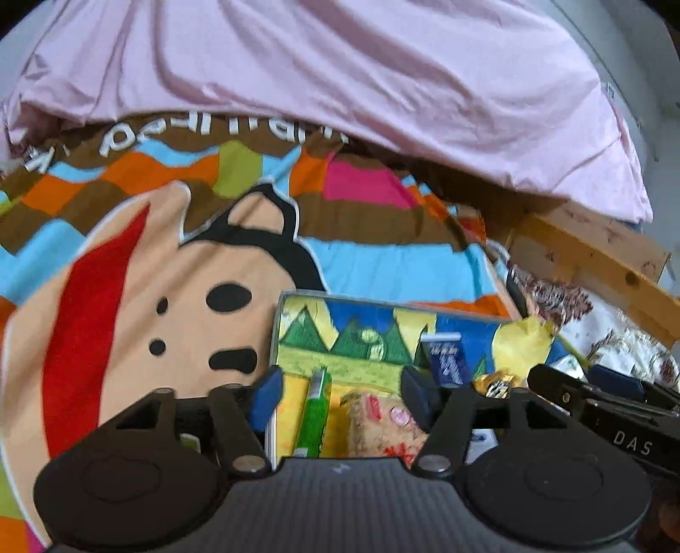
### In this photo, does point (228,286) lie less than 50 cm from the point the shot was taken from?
yes

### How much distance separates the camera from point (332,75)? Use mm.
429

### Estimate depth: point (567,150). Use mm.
491

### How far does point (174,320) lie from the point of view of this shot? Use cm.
22.5

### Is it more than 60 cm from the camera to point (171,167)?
no

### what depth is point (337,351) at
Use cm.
29.4

